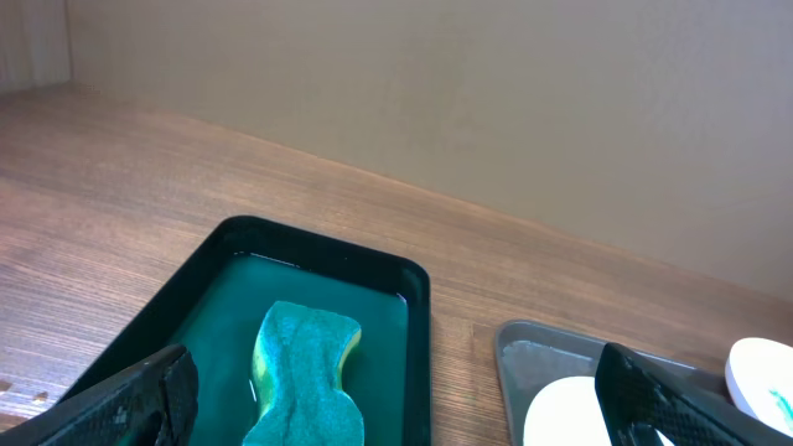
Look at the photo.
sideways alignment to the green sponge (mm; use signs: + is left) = +49
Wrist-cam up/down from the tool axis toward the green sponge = down
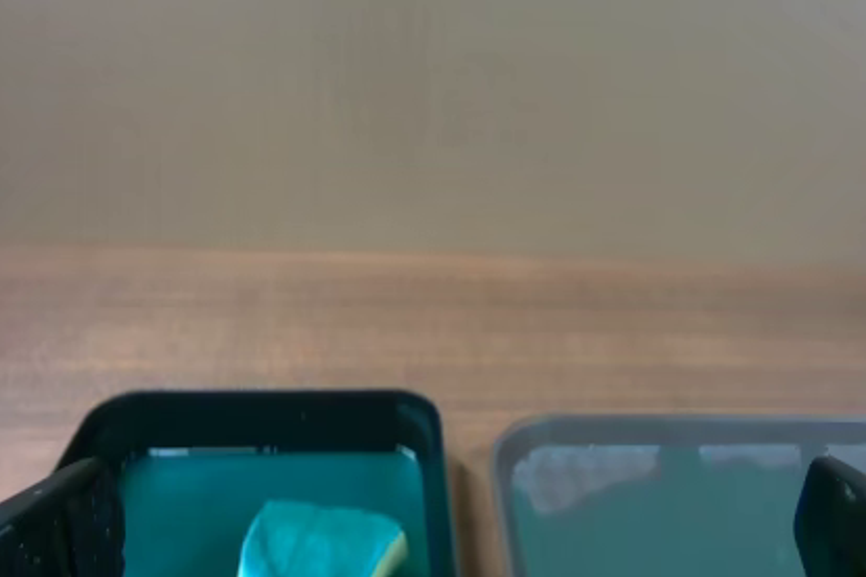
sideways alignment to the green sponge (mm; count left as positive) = +59
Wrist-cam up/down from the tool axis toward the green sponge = down
